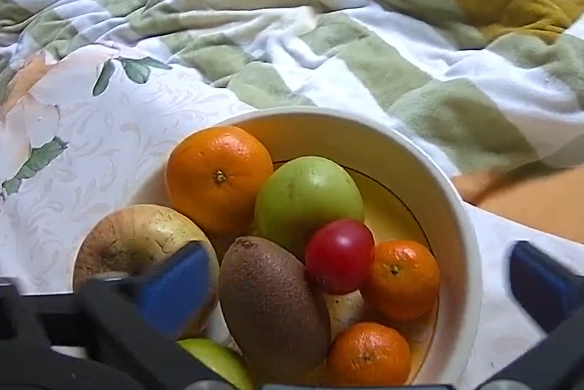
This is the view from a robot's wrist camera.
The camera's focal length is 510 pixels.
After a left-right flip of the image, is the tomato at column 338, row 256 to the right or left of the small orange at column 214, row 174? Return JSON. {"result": "left"}
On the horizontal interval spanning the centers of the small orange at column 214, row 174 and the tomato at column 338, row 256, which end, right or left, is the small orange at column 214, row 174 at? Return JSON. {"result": "left"}
